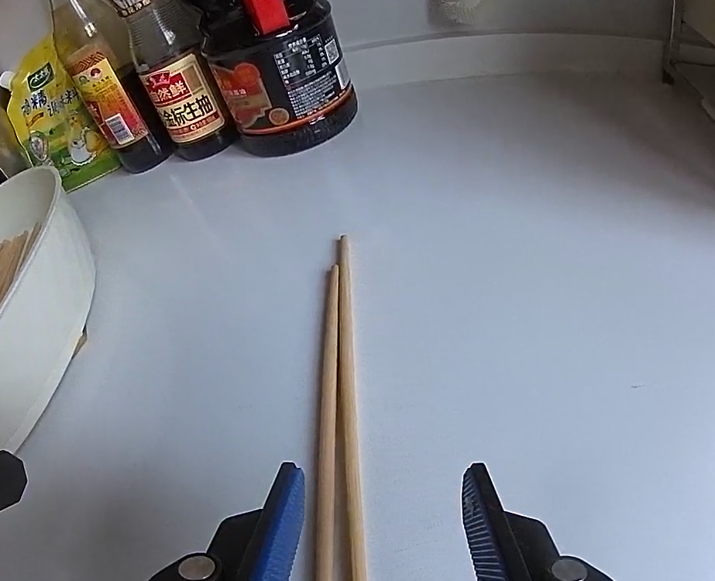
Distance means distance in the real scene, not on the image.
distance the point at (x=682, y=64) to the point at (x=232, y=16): 37.3 cm.
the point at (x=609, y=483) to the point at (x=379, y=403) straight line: 10.7 cm.
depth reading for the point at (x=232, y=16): 29.3 cm.
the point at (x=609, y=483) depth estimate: 16.1 cm.
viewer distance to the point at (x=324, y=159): 34.9 cm.
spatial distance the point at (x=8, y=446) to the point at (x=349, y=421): 22.1 cm.
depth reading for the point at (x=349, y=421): 20.4 cm.
